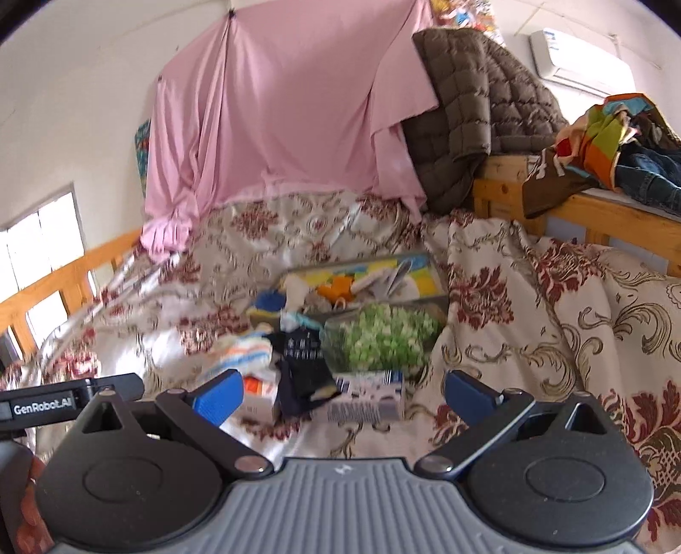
**Question:** How far is the spot at x=522, y=108 located from the spot at x=293, y=437? In cm, please. Answer in a sentence.
**Answer:** The actual distance between the spot at x=522, y=108 and the spot at x=293, y=437 is close to 106.7 centimetres.

**Question:** The spot at x=442, y=73 is how far from the camera? In cm, please. Answer in a sentence.
**Answer:** The image puts the spot at x=442, y=73 at a depth of 75.7 centimetres.

**Question:** Tell me the distance from the camera to the spot at x=522, y=108. In cm, please. Answer in a sentence.
**Answer:** The z-distance from the camera to the spot at x=522, y=108 is 75.4 centimetres.

**Question:** Please verify whether the lens is less than 70 centimetres from the spot at x=233, y=361.
**Answer:** Yes

**Question:** Would you say the spot at x=187, y=50 sits under 78 centimetres away from the camera?
**Answer:** No

**Question:** Looking at this photo, what's the depth of the spot at x=358, y=395? In cm, please. Answer in a sentence.
**Answer:** The z-distance from the camera to the spot at x=358, y=395 is 35.1 centimetres.

